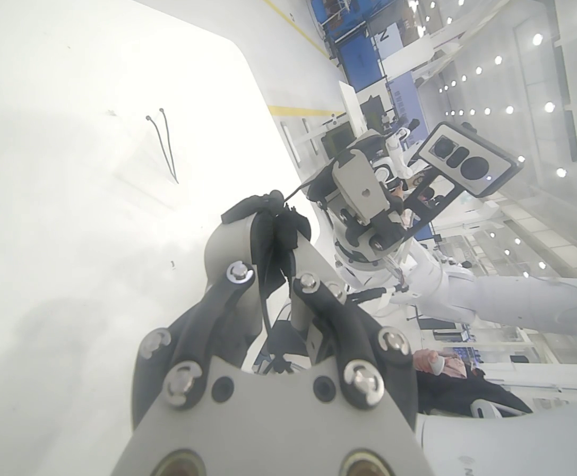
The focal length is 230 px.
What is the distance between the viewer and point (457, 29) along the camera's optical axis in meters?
4.74

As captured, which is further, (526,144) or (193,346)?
(526,144)

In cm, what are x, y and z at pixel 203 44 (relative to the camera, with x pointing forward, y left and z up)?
(47.3, 18.6, 41.9)

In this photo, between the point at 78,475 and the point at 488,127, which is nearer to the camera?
the point at 78,475

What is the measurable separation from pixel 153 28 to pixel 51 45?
0.639 ft

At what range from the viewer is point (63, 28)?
25.5cm

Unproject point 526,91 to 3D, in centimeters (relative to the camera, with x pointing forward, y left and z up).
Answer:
(451.0, -455.1, 284.7)

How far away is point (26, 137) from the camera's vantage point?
0.21m

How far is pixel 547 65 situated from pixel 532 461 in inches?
258.31

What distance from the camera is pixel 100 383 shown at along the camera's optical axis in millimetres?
226

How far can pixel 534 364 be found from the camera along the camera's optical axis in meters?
4.25

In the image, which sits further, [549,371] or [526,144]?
[526,144]

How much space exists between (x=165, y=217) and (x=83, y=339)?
0.516 ft

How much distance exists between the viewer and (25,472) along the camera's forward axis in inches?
7.07

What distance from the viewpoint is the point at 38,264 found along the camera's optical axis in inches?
8.03

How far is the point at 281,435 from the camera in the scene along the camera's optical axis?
5.6 centimetres

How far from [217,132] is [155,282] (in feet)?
1.03
